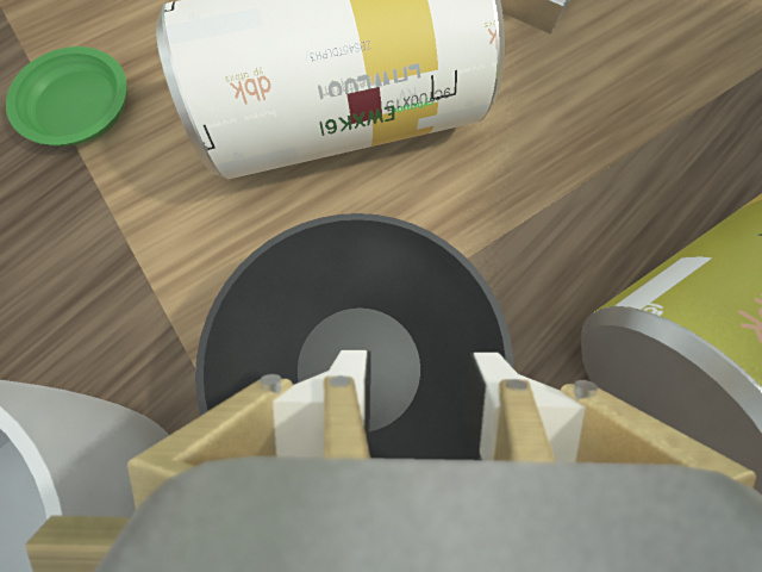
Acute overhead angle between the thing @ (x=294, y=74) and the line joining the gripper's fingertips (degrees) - 16°
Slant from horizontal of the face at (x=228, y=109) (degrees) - 52°
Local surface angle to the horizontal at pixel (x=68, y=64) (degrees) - 56°
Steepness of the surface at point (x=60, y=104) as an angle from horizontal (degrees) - 0°
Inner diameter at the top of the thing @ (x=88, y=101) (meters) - 0.047 m
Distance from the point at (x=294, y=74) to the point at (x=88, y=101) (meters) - 0.130 m
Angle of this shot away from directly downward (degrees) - 17°
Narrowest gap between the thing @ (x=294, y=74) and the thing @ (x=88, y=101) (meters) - 0.038 m
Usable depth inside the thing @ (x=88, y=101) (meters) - 0.007 m
